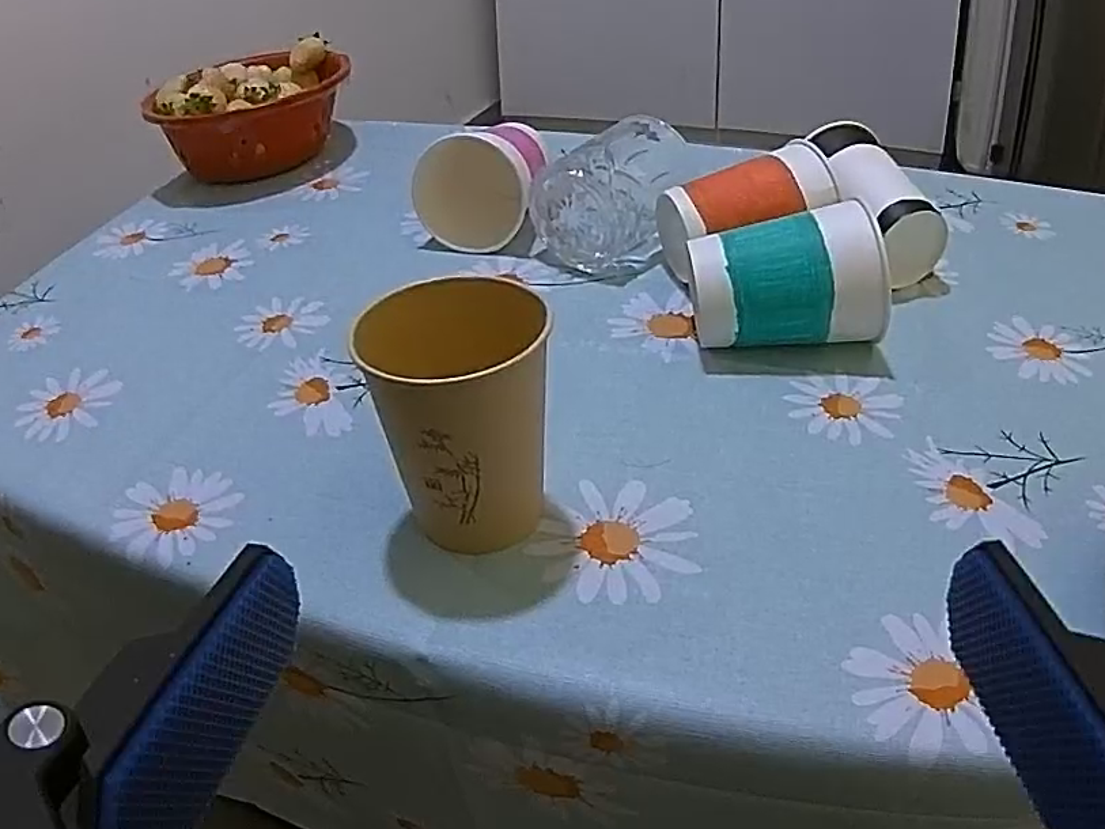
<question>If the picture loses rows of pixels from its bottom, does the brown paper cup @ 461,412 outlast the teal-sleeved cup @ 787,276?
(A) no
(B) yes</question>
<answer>(A) no</answer>
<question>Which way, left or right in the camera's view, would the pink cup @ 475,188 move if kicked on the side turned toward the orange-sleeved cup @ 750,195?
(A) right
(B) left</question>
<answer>(B) left</answer>
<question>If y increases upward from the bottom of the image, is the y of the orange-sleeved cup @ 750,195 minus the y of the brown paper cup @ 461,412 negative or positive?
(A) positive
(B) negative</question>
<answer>(A) positive</answer>
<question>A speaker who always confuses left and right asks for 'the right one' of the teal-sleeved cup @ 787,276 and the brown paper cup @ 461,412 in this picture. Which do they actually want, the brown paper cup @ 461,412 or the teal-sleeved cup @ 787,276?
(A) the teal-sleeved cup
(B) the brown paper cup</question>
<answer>(B) the brown paper cup</answer>
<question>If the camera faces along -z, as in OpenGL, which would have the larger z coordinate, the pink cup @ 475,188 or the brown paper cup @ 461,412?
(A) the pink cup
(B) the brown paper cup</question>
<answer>(B) the brown paper cup</answer>
